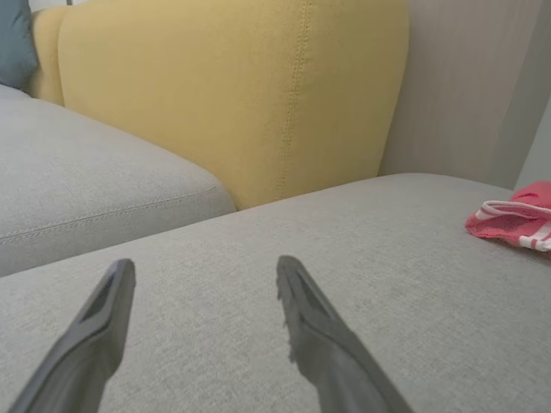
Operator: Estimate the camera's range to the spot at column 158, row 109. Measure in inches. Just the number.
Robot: 30.9
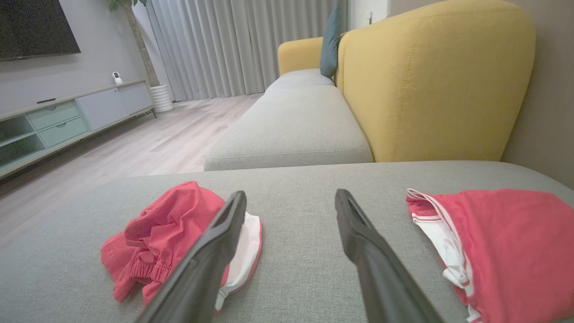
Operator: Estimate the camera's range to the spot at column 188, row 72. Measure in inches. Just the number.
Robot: 145.0
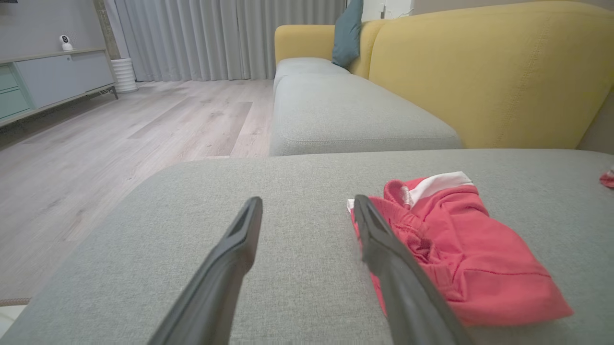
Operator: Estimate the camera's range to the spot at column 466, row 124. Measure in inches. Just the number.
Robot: 27.6
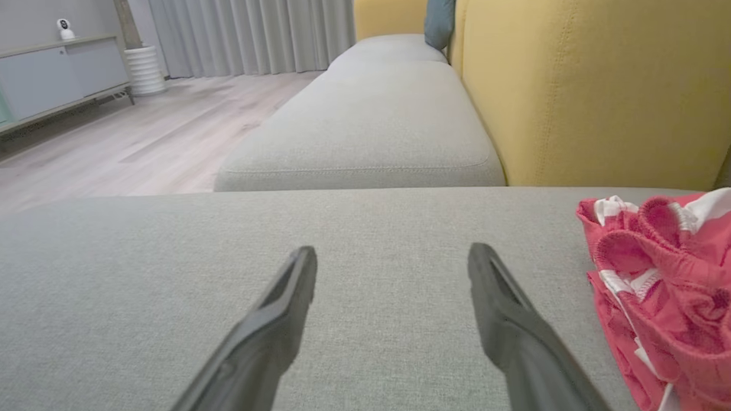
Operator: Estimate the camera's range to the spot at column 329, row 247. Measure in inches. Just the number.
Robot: 14.6
